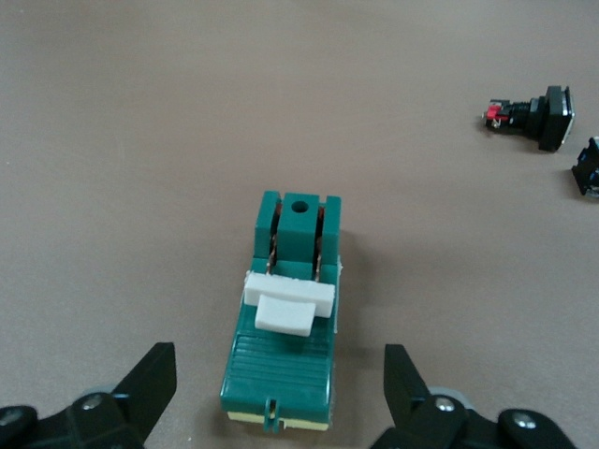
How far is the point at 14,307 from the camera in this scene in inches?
7.68

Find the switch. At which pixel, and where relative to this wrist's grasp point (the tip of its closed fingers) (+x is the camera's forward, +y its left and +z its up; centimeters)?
(285,318), offset (-2.1, -0.4, 2.7)

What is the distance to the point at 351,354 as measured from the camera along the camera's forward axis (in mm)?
180

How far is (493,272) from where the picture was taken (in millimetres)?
214

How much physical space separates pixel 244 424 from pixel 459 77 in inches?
15.15

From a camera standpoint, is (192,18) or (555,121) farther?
(192,18)

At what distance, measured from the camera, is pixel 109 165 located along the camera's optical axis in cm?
27.8

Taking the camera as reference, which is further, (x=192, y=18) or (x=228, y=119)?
(x=192, y=18)

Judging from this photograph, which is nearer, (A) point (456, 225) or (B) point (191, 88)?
(A) point (456, 225)

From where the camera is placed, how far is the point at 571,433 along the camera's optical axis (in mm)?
157

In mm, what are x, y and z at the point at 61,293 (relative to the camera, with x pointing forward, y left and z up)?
(201, 135, -36)

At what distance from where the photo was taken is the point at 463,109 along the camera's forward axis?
33.7 cm

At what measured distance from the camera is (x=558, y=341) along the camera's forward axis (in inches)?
7.26

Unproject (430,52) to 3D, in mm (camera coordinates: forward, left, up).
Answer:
(422, -150, 206)

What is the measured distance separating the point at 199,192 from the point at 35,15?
1.508ft

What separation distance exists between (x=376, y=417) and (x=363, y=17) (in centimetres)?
51.1

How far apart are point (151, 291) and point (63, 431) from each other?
107mm

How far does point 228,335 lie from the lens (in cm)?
18.6
